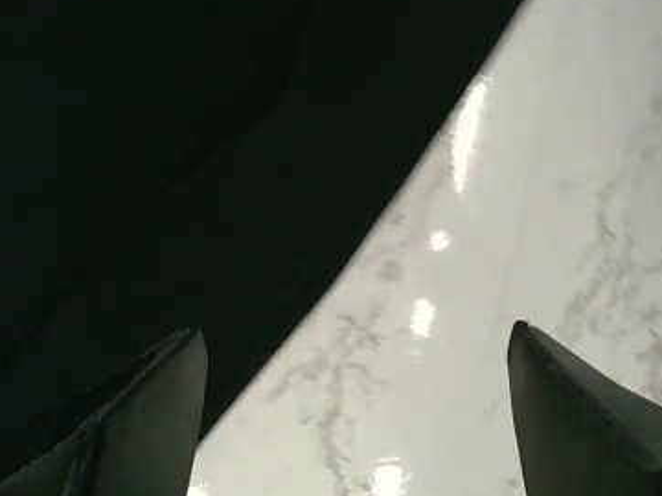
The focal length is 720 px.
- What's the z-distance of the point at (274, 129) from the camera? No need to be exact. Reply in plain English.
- 13 inches, roughly.
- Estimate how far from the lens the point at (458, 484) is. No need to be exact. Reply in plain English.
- 18 inches, roughly.
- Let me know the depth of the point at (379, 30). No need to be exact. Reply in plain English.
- The camera is 13 inches from the point at (379, 30).
